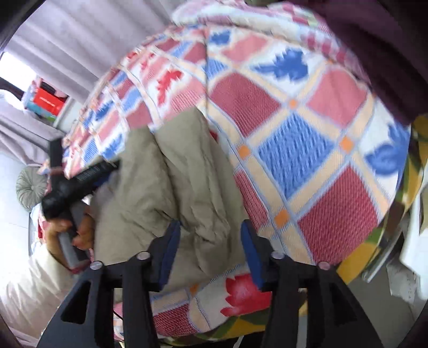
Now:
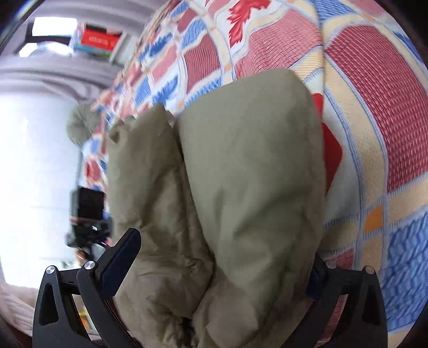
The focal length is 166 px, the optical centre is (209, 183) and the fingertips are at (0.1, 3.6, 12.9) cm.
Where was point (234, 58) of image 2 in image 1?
[161, 114]
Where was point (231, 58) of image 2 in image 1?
[159, 115]
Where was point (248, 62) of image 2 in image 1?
[169, 115]
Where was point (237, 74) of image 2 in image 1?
[163, 123]
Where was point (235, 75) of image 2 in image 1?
[163, 123]
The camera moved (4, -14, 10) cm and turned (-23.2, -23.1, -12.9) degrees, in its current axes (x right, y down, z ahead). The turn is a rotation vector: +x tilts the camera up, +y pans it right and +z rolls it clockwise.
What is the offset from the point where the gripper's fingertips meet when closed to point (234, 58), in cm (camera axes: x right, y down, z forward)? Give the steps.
In image 1: (161, 114)
Lens distortion: too large to triangulate
Depth by eye ≈ 21.0 cm
Right of the camera ≈ 4.1 cm
Down from the camera ≈ -20.2 cm
Offset = (right, down, depth) − fingertips = (4.1, -20.2, 21.0) − (0.1, 3.6, 12.9) = (4.0, -23.8, 8.1) cm
If I closed now, would that point be between the fingertips? no
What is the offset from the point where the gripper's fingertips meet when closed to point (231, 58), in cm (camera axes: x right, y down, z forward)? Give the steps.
In image 1: (159, 115)
Lens distortion: too large to triangulate
Depth by eye ≈ 21.6 cm
Right of the camera ≈ 3.7 cm
Down from the camera ≈ -20.8 cm
Offset = (right, down, depth) − fingertips = (3.7, -20.8, 21.6) − (0.1, 3.6, 12.9) = (3.6, -24.4, 8.7) cm
If I closed now, would that point be between the fingertips? no
